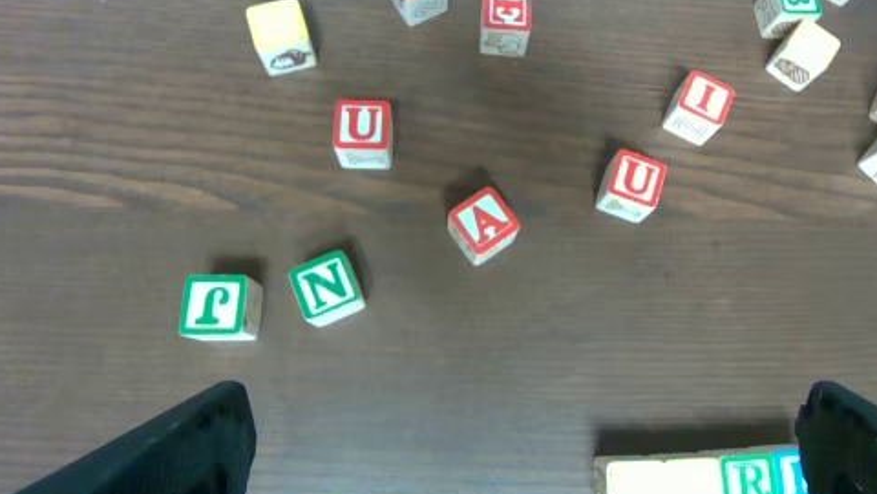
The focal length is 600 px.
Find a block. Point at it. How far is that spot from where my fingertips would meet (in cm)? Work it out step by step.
Where the fingertips would meet: at (513, 418), depth ~ 9.5 cm
Block: at (221, 297), depth ~ 29.8 cm
Ahead = object depth - fingertip depth = 29.8 - 9.5 = 20.3 cm
Right of the fingertips ~ -14.9 cm
Down from the fingertips ~ 1.1 cm
Distance = sqrt(ahead**2 + right**2 + down**2) = sqrt(20.3**2 + (-14.9)**2 + 1.1**2) = 25.2 cm
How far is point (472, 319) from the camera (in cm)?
34.1
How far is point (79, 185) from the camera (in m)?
0.335
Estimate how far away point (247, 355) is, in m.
0.319
